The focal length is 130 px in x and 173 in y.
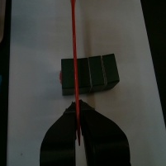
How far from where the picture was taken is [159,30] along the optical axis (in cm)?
26.0

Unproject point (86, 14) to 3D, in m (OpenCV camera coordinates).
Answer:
(0.006, -0.100, 0.251)

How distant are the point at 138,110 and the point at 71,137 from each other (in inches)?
6.92

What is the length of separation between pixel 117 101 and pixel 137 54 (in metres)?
0.08

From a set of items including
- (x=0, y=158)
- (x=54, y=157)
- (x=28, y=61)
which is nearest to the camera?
(x=54, y=157)

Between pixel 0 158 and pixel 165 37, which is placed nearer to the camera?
pixel 0 158

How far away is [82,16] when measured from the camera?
0.818 feet

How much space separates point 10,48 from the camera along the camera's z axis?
22.2 cm

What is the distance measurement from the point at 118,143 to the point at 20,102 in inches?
7.08

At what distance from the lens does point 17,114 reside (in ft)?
0.65

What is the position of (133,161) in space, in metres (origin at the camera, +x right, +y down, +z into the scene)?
(0.079, 0.093, 0.202)

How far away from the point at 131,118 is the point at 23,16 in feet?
0.79

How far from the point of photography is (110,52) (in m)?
0.24

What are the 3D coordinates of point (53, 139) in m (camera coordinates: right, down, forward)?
(-0.018, 0.025, 0.074)

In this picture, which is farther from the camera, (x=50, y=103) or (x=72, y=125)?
(x=50, y=103)

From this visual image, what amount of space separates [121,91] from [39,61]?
0.490 ft

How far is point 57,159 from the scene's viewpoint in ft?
0.23

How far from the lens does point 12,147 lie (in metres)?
0.19

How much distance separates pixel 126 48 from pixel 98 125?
184mm

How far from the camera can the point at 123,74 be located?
23.1 centimetres

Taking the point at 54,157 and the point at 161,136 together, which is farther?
the point at 161,136

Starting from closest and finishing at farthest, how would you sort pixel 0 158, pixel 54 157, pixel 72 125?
pixel 54 157
pixel 72 125
pixel 0 158

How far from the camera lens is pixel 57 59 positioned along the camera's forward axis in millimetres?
225
